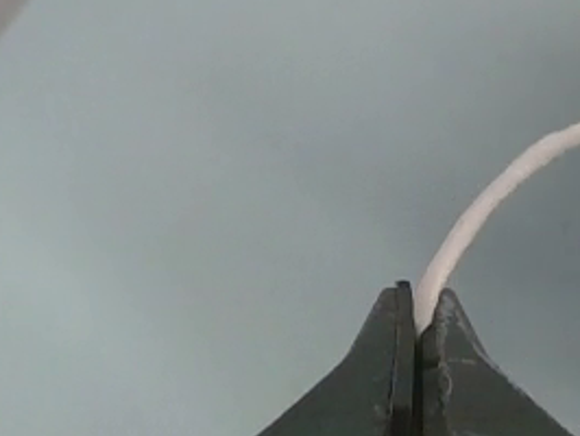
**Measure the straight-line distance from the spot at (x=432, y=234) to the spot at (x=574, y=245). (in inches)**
Straight line: 3.0 inches.

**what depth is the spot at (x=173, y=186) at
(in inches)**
Around 20.2 inches.

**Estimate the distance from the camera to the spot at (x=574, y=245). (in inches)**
Depth: 16.8 inches.

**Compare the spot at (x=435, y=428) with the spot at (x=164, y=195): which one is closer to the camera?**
The spot at (x=435, y=428) is closest.

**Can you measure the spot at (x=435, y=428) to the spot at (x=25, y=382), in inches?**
Best guess: 18.5 inches.

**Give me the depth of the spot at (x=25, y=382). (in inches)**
Its depth is about 20.5 inches.

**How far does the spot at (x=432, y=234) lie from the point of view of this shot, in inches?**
It's 17.9 inches away.

